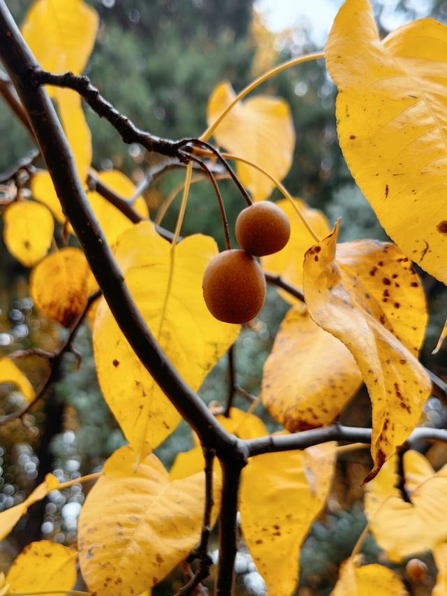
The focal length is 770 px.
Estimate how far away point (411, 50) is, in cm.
14.0
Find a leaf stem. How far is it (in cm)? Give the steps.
Pixel: (257, 84)
Endpoints: (200, 137), (323, 52)
Span in the image = sqrt((323 - 200)^2 + (137 - 52)^2) = 150 px
Physical span: about 3.5 cm
Distance from the camera = focal length * physical span / span in the image = 770 * 3.5 / 150 = 18.0 cm
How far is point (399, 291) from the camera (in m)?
0.158
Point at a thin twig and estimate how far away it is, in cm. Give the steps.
Pixel: (204, 528)
Endpoints: (191, 592), (211, 448)
Span in the image = sqrt((211 - 191)^2 + (592 - 448)^2) = 145 px
Physical span: about 3.0 cm
Distance from the camera = focal length * physical span / span in the image = 770 * 3.0 / 145 = 15.9 cm
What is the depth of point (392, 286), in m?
0.159
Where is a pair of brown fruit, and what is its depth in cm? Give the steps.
Pixel: (242, 267)
Endpoints: (219, 319), (272, 203)
Span in the image = sqrt((272 - 219)^2 + (319 - 203)^2) = 128 px
Physical span: about 2.7 cm
Distance from the camera = focal length * physical span / span in the image = 770 * 2.7 / 128 = 16.2 cm
